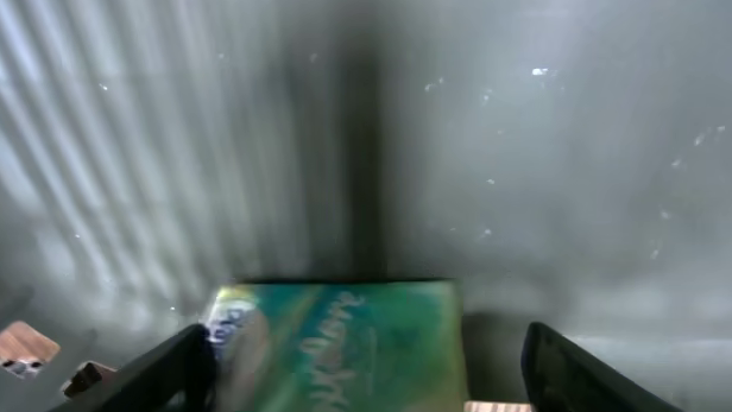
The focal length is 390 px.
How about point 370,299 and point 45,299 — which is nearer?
point 370,299

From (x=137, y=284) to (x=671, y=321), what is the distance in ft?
0.562

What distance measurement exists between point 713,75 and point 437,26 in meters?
0.061

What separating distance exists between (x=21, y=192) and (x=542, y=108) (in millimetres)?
151

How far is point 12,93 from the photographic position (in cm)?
10.3

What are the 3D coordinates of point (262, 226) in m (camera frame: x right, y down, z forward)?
(-0.031, 0.006, 0.114)

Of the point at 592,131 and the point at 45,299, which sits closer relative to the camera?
the point at 592,131

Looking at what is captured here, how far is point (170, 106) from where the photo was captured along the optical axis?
0.100m

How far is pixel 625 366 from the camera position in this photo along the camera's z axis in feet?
0.389

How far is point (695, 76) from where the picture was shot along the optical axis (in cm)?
8.3

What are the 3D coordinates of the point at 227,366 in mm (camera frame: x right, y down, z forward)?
(-32, 38, 90)

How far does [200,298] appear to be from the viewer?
0.131 m

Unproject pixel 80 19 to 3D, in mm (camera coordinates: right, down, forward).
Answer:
(-68, -45, 92)

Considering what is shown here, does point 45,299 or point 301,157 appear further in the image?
point 45,299

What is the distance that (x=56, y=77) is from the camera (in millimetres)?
99

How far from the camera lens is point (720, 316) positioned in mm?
111

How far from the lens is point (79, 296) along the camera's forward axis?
0.441 ft

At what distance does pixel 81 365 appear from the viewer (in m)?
0.128

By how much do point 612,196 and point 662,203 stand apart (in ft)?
0.042

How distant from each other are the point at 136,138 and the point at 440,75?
82 millimetres

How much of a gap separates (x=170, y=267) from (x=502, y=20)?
119 mm
